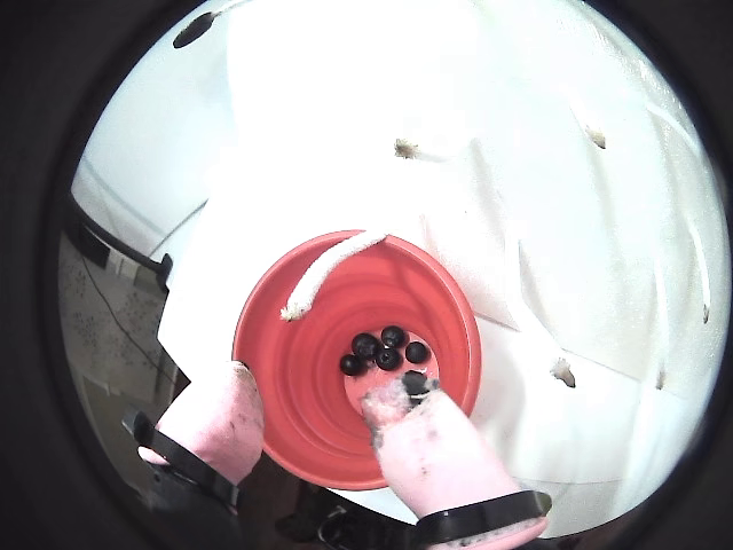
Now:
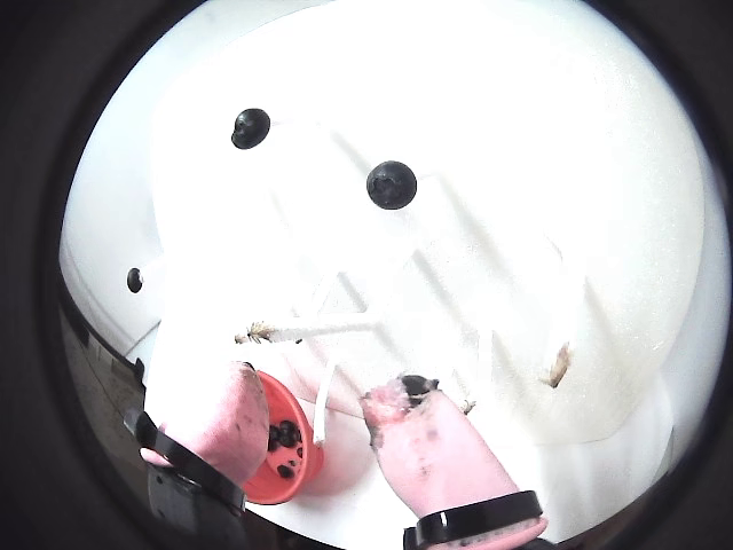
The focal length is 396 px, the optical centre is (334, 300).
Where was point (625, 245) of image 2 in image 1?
out of view
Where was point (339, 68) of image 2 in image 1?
out of view
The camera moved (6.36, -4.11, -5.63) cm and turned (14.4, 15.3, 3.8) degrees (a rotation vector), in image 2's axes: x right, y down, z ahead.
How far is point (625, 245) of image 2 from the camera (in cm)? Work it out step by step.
Same point in image 1: out of view, so can't triangulate
Depth ≈ 13.4 cm
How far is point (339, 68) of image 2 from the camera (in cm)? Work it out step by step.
Same point in image 1: out of view, so can't triangulate
Depth ≈ 15.0 cm
